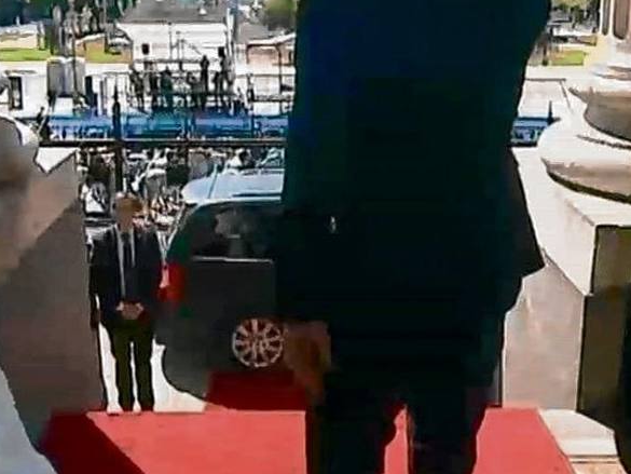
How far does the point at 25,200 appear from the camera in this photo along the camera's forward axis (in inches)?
180

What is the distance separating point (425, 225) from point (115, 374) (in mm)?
5401

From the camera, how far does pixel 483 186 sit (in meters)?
2.61

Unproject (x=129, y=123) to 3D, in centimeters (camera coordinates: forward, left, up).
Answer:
(2957, 484, 295)

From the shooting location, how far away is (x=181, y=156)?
66.7 ft

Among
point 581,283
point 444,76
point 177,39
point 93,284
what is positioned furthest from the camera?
point 177,39

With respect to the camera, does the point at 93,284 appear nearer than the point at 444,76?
No

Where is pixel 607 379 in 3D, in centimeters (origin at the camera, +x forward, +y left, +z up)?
(449, -112, -54)

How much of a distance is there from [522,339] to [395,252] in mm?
2707

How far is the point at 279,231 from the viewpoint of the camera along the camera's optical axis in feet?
8.60

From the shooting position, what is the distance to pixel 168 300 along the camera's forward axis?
8191 mm

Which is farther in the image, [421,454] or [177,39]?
[177,39]

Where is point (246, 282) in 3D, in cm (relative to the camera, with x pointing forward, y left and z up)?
(830, 50, -33)

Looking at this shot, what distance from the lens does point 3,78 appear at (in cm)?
499

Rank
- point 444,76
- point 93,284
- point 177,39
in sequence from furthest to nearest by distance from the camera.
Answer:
point 177,39
point 93,284
point 444,76

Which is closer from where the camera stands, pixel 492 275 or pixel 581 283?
pixel 492 275

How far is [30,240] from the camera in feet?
14.9

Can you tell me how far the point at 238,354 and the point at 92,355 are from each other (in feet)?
10.0

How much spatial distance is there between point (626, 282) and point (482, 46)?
2144 millimetres

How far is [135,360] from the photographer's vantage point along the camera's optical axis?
24.5 feet

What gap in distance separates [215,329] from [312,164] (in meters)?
6.01

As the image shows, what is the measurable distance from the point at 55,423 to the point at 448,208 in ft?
8.61

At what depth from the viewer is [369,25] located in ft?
7.99
